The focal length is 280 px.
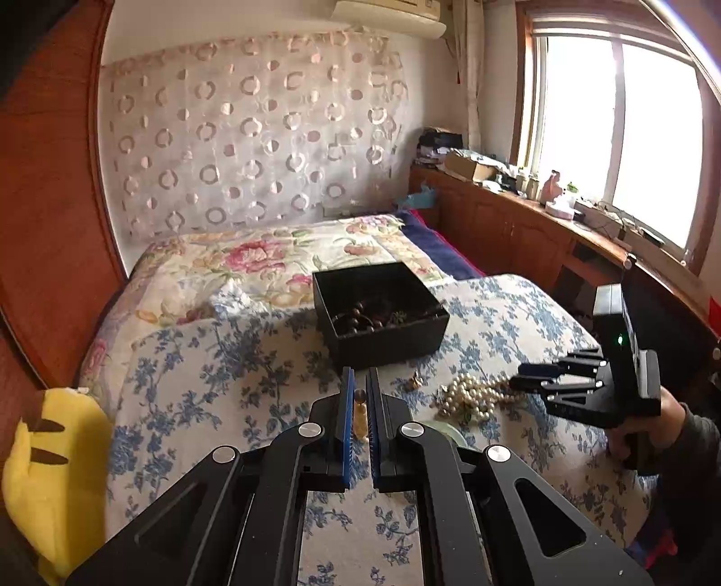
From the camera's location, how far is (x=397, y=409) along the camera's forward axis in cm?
9.0

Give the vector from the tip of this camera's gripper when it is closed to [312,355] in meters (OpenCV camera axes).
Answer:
(-0.053, 0.021, 0.179)

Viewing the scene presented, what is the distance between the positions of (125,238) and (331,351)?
223.4 centimetres

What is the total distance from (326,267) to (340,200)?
4.054ft

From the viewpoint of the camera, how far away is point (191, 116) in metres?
1.28

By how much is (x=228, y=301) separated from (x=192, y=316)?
138mm

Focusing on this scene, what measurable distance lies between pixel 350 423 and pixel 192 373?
26.9 centimetres

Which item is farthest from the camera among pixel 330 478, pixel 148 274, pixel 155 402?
pixel 148 274

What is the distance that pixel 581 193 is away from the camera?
1.23 metres

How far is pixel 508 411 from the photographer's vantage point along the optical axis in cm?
25.1

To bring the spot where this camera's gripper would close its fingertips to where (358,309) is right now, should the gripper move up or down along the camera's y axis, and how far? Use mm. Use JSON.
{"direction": "up", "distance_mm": 31}

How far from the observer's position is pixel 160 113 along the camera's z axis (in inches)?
45.54

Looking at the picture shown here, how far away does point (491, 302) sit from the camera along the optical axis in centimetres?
41.0

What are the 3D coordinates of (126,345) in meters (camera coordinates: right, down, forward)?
(-0.627, 0.105, 0.543)

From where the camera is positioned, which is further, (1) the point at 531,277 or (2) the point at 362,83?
(2) the point at 362,83

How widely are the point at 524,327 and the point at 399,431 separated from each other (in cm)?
37.1

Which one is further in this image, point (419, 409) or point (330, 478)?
point (419, 409)

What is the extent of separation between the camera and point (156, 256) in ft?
3.28

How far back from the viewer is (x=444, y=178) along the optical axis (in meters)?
1.78

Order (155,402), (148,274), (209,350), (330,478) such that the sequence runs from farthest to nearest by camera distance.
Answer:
(148,274)
(209,350)
(155,402)
(330,478)

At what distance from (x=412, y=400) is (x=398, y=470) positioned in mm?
212

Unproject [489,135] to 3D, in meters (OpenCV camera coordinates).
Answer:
(1.005, -1.327, 1.684)

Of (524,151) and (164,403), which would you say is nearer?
(164,403)

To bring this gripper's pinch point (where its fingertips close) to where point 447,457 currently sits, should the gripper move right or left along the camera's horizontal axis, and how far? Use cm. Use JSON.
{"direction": "right", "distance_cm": 2.4}

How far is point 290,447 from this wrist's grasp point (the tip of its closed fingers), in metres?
0.06

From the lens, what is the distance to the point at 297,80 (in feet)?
4.63

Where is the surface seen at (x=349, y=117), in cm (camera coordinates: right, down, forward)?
(-7.9, -139.1, 170.2)
